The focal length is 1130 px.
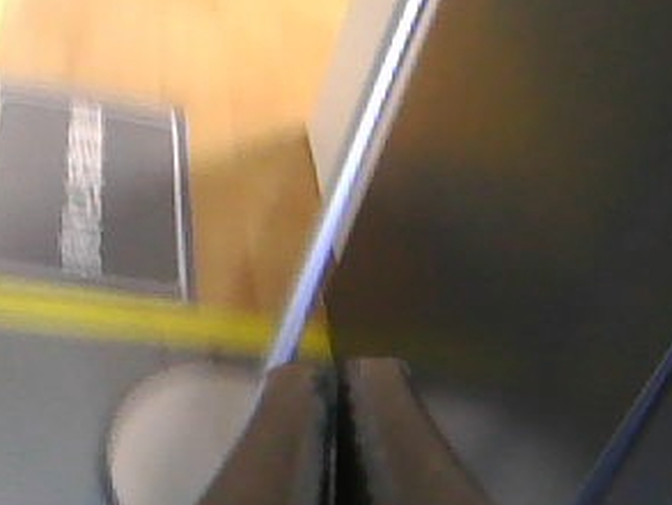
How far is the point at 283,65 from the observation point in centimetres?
203.4

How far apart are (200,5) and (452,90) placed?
103.4 cm

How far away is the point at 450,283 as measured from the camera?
1139 millimetres

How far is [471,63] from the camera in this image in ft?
3.78

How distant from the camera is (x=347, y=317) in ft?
4.72

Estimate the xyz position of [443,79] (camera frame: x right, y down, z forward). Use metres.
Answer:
(0.117, -0.188, 1.218)

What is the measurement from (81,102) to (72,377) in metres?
0.57

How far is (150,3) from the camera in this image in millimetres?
2060

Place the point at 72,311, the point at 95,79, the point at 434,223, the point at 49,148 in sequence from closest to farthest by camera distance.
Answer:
the point at 434,223 → the point at 72,311 → the point at 49,148 → the point at 95,79

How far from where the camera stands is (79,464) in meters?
1.26

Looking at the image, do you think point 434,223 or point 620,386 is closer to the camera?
point 620,386

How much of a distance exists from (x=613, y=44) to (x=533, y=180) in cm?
15.1

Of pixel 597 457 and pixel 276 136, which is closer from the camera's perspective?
pixel 597 457

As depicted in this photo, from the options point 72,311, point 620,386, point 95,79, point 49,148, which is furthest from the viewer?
point 95,79

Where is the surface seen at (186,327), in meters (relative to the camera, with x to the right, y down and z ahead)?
(-0.190, 0.094, 1.466)

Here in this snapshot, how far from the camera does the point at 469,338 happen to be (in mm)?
1081

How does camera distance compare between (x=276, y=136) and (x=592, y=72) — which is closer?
(x=592, y=72)

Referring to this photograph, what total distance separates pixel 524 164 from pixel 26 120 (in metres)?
0.93

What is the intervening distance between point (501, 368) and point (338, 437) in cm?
92.7

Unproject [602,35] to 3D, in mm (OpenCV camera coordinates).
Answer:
(214, -174, 901)

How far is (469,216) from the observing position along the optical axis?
111.2cm

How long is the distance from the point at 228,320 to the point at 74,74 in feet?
1.85

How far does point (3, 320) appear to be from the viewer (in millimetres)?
1382
